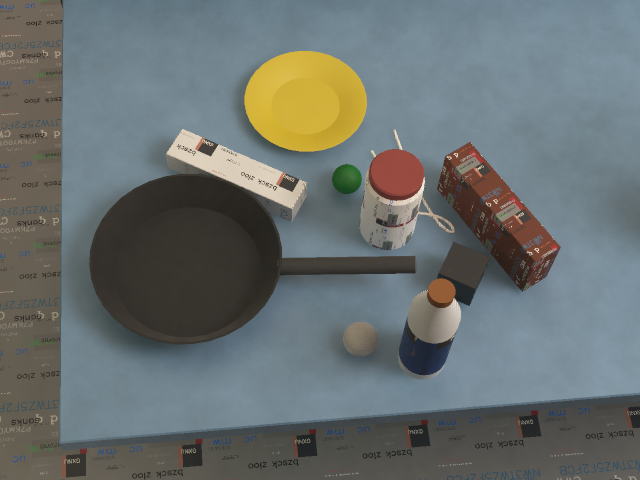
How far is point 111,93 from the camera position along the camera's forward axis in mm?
1573

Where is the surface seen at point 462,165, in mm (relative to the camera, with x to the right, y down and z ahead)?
(182, -95, 1439)

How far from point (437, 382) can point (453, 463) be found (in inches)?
27.33

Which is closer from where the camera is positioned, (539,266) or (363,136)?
(539,266)

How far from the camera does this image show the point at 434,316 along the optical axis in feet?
4.114

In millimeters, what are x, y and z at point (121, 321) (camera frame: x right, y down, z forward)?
(-240, 98, 1362)

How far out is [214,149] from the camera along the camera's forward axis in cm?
149.3

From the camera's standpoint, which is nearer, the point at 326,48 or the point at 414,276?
the point at 414,276

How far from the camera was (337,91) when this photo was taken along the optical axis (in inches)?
62.31

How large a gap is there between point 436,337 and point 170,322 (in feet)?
1.135

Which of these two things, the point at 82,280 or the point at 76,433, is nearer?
the point at 76,433

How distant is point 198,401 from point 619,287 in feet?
1.836

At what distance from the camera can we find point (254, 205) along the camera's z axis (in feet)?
4.763

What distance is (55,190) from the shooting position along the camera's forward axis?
227.3 centimetres

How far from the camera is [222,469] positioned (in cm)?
201.6

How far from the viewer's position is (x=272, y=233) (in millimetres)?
1434

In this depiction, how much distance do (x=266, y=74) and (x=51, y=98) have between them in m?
0.938
